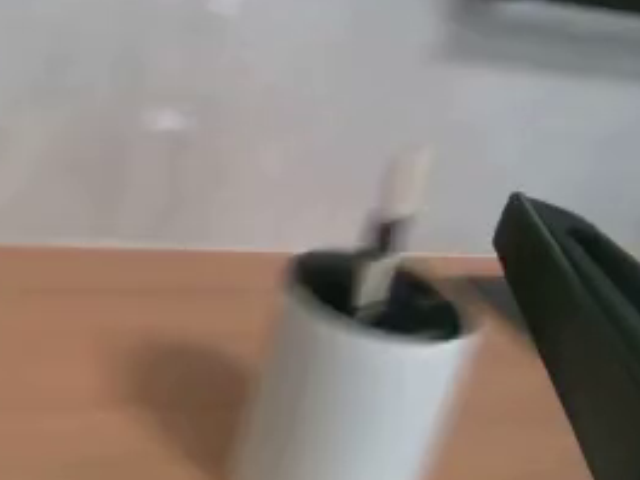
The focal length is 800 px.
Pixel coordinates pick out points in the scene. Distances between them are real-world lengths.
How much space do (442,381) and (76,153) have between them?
59.6cm

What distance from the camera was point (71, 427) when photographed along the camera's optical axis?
652mm

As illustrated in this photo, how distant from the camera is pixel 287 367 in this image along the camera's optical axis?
593 millimetres

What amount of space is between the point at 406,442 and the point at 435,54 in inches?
26.82

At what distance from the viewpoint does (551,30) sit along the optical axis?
1189 mm

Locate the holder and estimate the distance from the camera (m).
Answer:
[352, 423], 0.568 m

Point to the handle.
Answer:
[396,229]

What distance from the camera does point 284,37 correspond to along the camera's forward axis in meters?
1.02

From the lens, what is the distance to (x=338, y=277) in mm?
623

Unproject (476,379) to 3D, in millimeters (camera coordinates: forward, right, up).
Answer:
(933, 168, -157)

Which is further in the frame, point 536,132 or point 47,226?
point 536,132

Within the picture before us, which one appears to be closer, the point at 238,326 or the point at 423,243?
the point at 238,326

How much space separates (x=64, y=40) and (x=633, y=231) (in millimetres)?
990

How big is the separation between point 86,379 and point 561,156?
0.86m

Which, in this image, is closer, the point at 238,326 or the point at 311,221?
the point at 238,326

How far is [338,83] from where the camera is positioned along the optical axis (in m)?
1.08

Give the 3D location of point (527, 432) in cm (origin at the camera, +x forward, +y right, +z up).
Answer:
(86.6, 20.7, -19.9)

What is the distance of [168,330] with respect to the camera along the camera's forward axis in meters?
0.85

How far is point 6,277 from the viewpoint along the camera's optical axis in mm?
854
